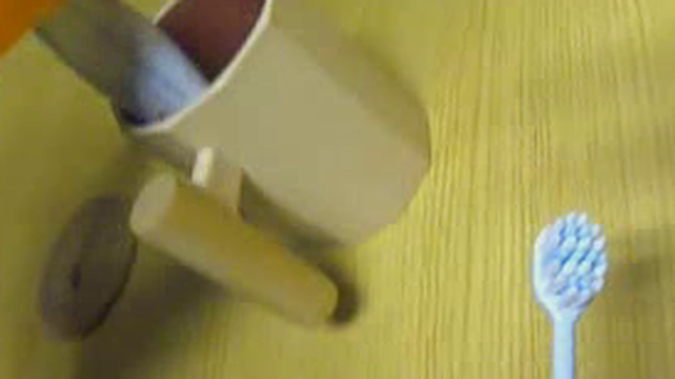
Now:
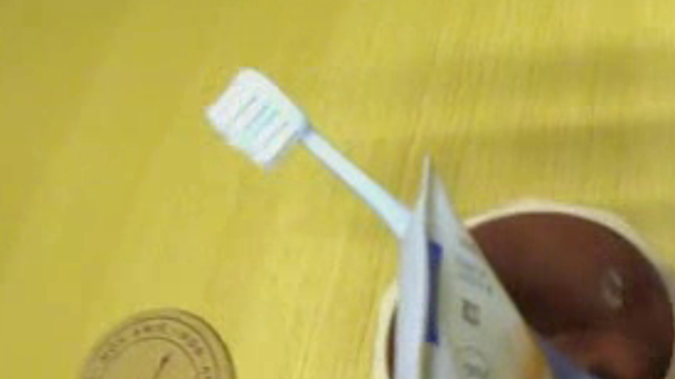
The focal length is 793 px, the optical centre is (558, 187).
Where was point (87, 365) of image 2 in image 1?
[50, 257]
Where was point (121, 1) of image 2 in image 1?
hidden
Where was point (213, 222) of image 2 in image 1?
hidden
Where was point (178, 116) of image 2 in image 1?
hidden
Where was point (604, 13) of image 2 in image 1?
out of view
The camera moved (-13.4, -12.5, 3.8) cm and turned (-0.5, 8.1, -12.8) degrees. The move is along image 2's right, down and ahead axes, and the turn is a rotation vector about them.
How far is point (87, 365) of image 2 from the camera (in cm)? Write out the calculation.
In image 1: (50, 257)
Lens distortion: too large to triangulate
Depth by eye ≈ 31.7 cm
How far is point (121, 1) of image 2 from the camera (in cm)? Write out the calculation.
In image 1: hidden, so can't triangulate
Depth by eye ≈ 46.7 cm
